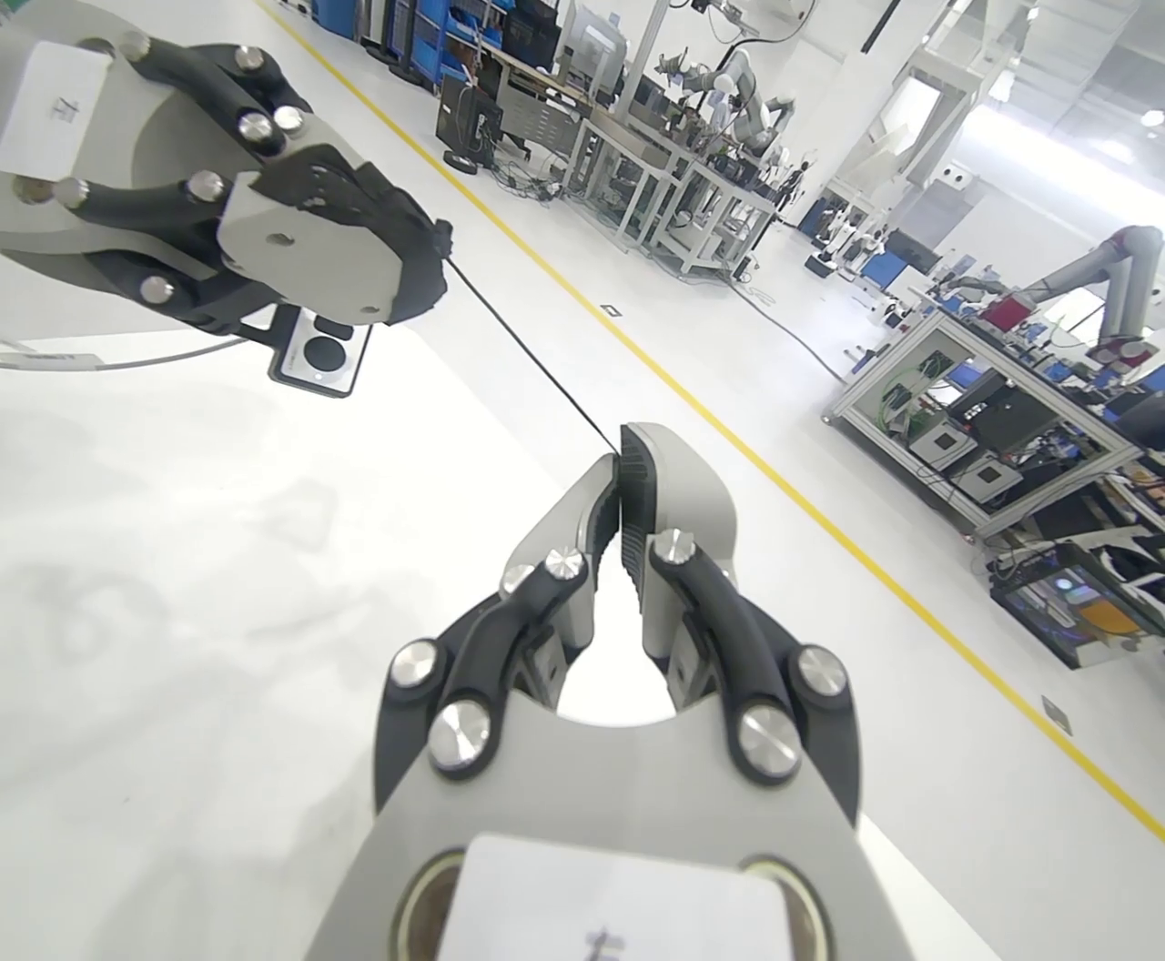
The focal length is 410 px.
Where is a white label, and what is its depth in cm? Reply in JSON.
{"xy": [528, 899], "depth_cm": 4.3}
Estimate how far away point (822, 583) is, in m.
1.707
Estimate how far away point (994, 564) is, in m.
2.420
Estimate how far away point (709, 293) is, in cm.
385.2
